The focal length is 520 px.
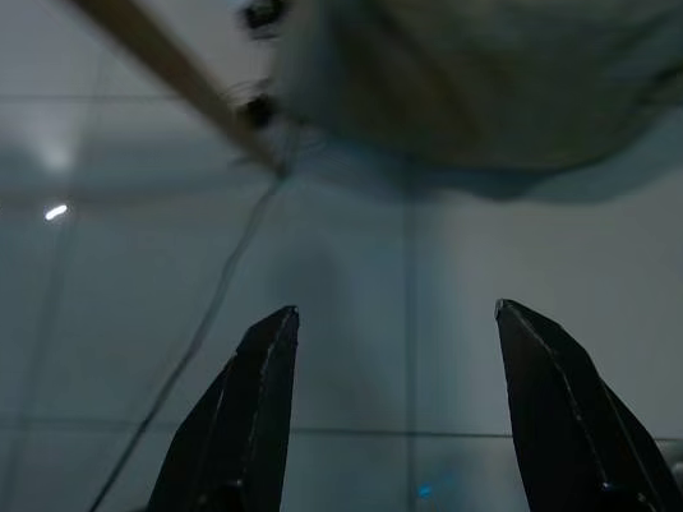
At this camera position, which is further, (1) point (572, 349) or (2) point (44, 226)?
(2) point (44, 226)

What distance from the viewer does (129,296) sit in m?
0.861

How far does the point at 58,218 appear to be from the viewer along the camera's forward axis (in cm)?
90.7

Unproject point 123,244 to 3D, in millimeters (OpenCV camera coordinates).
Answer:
(-364, -19, 885)

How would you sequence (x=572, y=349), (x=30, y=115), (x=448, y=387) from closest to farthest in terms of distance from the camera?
(x=572, y=349), (x=448, y=387), (x=30, y=115)

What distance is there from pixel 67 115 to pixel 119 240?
0.902ft

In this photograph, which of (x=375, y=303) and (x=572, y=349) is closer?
(x=572, y=349)

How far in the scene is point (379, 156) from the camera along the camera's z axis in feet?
2.968

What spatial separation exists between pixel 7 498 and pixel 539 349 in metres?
0.968

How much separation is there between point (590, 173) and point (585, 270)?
0.170 metres

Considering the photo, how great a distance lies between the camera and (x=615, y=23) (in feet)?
1.729

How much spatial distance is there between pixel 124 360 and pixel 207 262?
0.659 feet

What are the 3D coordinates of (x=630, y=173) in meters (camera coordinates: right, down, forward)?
(0.479, -0.138, 0.858)

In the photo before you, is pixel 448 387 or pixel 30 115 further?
pixel 30 115

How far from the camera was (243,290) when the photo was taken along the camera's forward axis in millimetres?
848

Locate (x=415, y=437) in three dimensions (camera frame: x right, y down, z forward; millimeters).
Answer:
(111, 270, 782)

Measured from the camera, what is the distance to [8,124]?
96.6 centimetres

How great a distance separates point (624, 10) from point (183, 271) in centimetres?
69.6

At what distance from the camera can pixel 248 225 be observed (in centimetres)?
87.9

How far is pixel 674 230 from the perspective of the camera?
32.40 inches

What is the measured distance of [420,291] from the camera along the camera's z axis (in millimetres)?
830

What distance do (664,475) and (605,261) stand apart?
0.844 meters

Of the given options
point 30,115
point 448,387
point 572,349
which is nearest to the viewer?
point 572,349
